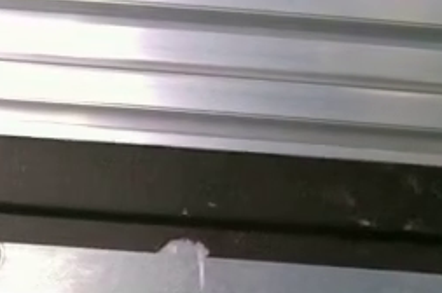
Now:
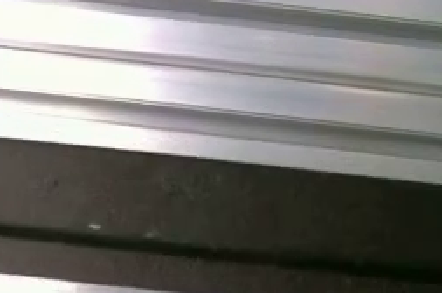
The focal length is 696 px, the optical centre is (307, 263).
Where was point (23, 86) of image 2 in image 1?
[97, 101]
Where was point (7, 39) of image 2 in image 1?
[80, 57]
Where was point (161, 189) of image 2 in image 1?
moved
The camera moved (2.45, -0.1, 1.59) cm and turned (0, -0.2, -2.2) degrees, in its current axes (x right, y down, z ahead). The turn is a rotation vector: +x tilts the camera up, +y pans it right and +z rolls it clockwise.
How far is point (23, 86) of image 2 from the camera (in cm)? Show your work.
Same point in image 1: (97, 101)
Lens distortion: small
With the camera's turn undone = (97, 101) rotated by (0, 0.2, 2.2) degrees = (106, 93)
Parallax in x = 106 − 23 = 83 px
Pixels from centre = 106 − 307 = -201 px
Depth = (focal length × move right − pixels from centre × move ahead) ÷ parallax = (696 × 2.45 − (-201) × 1.59) ÷ 83 = (1705.2 − (-319.59)) ÷ 83 = 2024.79 ÷ 83 = 24.4 cm
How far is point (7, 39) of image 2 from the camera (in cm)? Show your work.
Same point in image 1: (80, 57)
Lens distortion: small
With the camera's turn undone = (80, 57) rotated by (0, 0.2, 2.2) degrees = (91, 49)
Parallax in x = 91 − 7 = 84 px
Pixels from centre = 91 − 307 = -216 px
Depth = (focal length × move right − pixels from centre × move ahead) ÷ parallax = (696 × 2.45 − (-216) × 1.59) ÷ 84 = (1705.2 − (-343.44)) ÷ 84 = 2048.64 ÷ 84 = 24.4 cm
